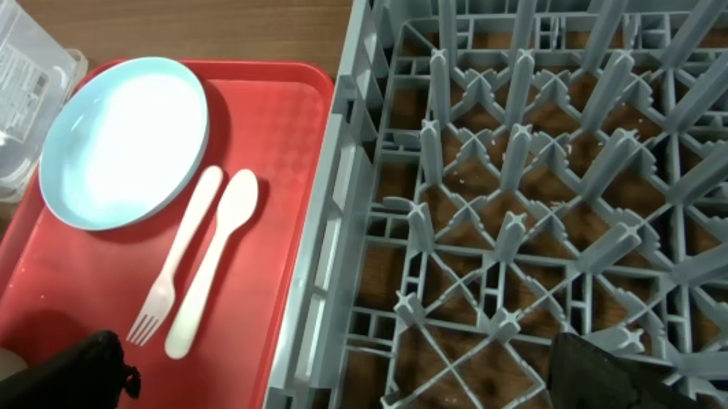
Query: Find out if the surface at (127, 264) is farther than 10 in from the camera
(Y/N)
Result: Y
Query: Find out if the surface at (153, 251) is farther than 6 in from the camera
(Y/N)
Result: Y
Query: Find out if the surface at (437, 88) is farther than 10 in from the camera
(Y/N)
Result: Y
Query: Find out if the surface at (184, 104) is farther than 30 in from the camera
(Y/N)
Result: N
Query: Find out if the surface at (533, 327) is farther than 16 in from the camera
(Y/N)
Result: N
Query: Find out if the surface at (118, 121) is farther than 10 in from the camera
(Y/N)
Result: Y
